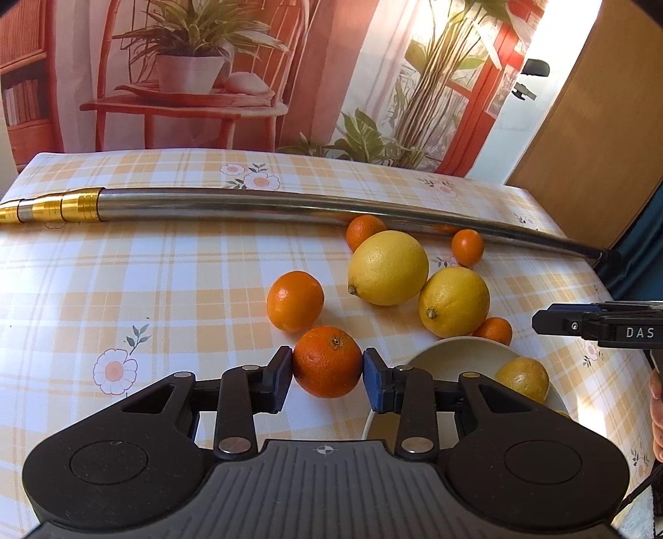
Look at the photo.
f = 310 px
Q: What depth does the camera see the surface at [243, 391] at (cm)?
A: Approx. 8.6 centimeters
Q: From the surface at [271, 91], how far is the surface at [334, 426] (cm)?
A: Approx. 60.8 centimeters
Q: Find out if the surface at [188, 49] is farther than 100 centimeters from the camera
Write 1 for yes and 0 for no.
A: 0
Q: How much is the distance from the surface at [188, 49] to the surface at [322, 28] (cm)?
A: Approx. 25.6 centimeters
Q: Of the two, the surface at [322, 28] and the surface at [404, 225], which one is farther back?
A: The surface at [322, 28]
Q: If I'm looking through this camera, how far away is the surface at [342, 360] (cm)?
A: Approx. 14.0 centimeters
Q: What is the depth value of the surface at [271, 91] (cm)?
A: Approx. 54.0 centimeters
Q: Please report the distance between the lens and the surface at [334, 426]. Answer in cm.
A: Approx. 17.3 centimeters
